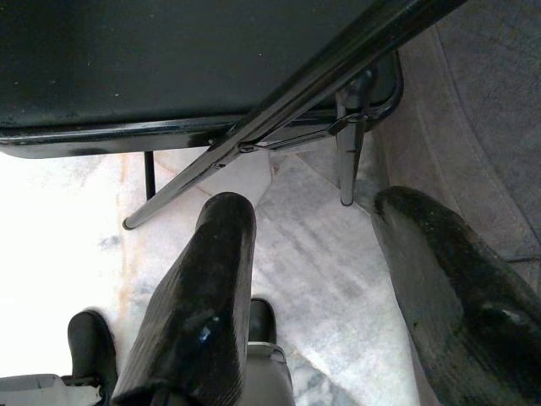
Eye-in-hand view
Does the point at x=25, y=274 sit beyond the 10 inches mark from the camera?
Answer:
yes
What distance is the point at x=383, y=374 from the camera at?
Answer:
around 25.7 inches
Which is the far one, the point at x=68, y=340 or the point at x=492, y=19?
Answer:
the point at x=68, y=340
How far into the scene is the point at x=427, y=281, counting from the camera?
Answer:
around 2.8 inches
